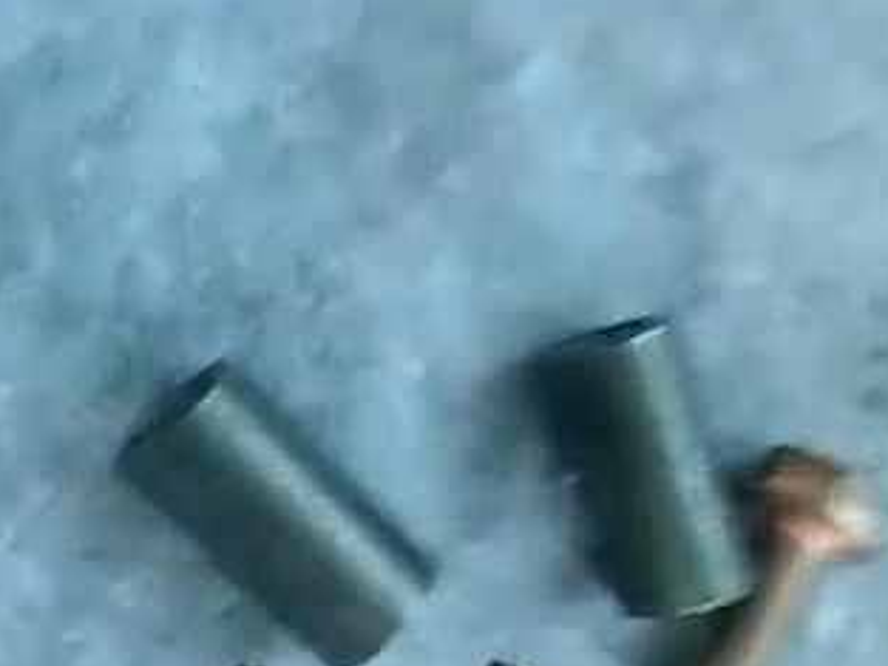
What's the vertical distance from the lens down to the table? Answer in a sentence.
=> The camera is 14.6 cm above the table.
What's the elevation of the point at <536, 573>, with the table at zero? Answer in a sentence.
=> Relative to the table, the height of the point at <536, 573> is 0.0 cm.
